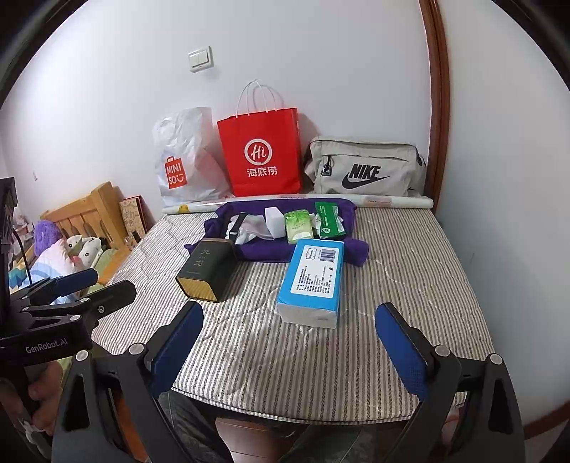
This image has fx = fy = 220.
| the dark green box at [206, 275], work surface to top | 65 mm |
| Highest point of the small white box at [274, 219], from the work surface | 67 mm |
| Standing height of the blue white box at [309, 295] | 62 mm |
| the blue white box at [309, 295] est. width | 88 mm |
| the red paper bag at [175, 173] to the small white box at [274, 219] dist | 393 mm |
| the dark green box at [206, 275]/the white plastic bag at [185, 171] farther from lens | the white plastic bag |
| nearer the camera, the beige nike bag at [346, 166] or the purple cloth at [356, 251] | the purple cloth |
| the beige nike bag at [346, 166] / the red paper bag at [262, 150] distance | 250 mm |
